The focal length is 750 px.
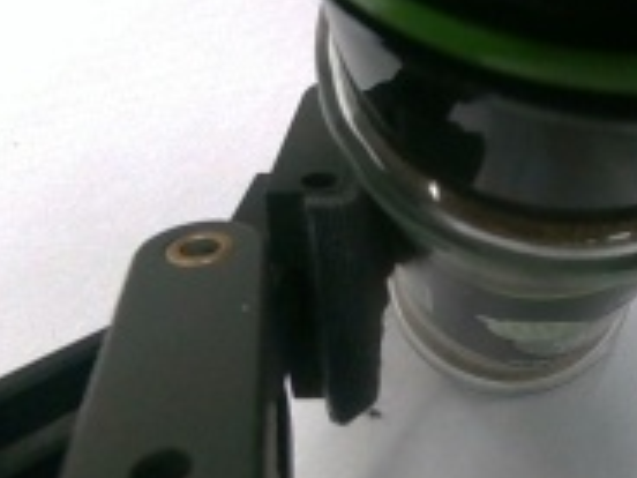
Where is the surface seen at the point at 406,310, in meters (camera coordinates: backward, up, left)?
(-0.110, -0.010, -0.013)

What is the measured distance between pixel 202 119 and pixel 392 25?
0.405 feet

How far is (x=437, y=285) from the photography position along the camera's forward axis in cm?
7.3

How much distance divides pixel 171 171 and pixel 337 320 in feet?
0.296

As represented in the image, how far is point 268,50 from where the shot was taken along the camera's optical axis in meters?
0.153

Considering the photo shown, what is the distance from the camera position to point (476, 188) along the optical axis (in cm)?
4.8

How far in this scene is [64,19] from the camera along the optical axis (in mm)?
162

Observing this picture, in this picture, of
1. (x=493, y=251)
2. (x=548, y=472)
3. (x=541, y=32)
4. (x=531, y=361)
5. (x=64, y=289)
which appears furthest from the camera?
(x=64, y=289)

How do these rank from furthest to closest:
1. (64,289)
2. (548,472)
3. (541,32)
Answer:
(64,289) > (548,472) > (541,32)

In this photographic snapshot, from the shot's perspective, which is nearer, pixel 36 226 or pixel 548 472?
pixel 548 472

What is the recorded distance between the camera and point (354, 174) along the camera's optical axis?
62 millimetres

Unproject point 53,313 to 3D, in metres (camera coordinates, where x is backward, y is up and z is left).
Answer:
(-0.142, -0.013, 0.044)

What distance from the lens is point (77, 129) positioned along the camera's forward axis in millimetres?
153

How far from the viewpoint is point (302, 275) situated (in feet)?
0.209

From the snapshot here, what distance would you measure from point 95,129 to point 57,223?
0.019 meters

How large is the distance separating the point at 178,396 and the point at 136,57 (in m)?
0.128

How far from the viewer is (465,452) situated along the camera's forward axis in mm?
122

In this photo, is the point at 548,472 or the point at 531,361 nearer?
the point at 531,361

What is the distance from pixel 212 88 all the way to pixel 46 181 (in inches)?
1.36

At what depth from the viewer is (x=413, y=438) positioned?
12.5cm

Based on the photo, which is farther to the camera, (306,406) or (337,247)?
(306,406)

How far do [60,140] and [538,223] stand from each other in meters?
0.123

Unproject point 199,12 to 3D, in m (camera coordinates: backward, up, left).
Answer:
(-0.159, 0.046, 0.024)
